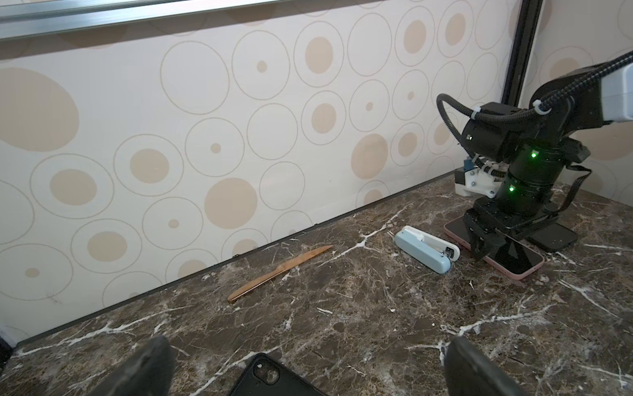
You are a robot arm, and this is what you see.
does pixel (367, 105) sit closer to the lens than the pale blue plastic stapler @ (425, 248) does
Yes or no?
Answer:
No.
Distance of pixel (265, 287) from the lens (inches)? A rough figure will do. Just the number.
Answer:
19
Could you estimate how far pixel (240, 172) is from the camera (inches)? A rough figure will do. Just the number.
Answer:
21
Pixel (269, 203) is how far from the camera (inches)? A rough figure will do. Just the number.
Answer:
23
Straight-line distance, pixel (367, 105) to the pale blue plastic stapler @ (425, 248) (inches)? A rough figure will do. Just the number.
Answer:
12
Give the depth of pixel (482, 148) relative to the camera. Use inches. A rough figure will do. Just the number.
Answer:
16
